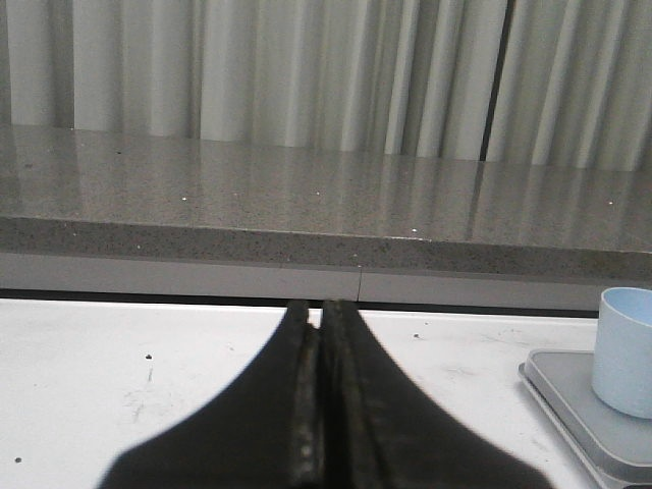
(1) Of the two, the spot at pixel (189, 85) and the spot at pixel (118, 337), which is closest to the camera?
Solution: spot at pixel (118, 337)
(2) what is distance of the spot at pixel (284, 33) to the camera
Answer in inches. Leave out the unit.
Solution: 43.4
(3) Which is nearer in depth, the spot at pixel (75, 133) or the spot at pixel (54, 269)?
Solution: spot at pixel (54, 269)
(4) how far the spot at pixel (127, 62) from the spot at pixel (54, 269)
Answer in inches. Leave out the unit.
Solution: 26.7
(5) how far away is the spot at pixel (127, 62) from the camera in this shot
Answer in inches. Leave out the unit.
Solution: 43.3
(6) How far from the camera would you say the spot at pixel (400, 39) is? Answer in inches. Leave out the unit.
Solution: 44.3
(7) Can you measure the spot at pixel (118, 337) to the spot at pixel (400, 39)? Answer in inches. Leave out the unit.
Solution: 35.3
